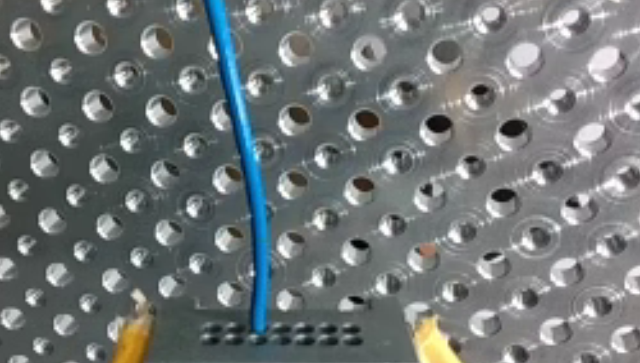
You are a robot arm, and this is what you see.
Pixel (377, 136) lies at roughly 22.1 cm from the camera.
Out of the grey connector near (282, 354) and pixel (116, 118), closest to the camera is the grey connector near (282, 354).
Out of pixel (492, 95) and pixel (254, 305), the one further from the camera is pixel (492, 95).
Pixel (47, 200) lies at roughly 24.5 cm from the camera.
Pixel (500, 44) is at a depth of 20.7 cm.
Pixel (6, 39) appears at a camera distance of 22.7 cm.
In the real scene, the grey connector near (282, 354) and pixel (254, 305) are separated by 1.1 cm, point to point.
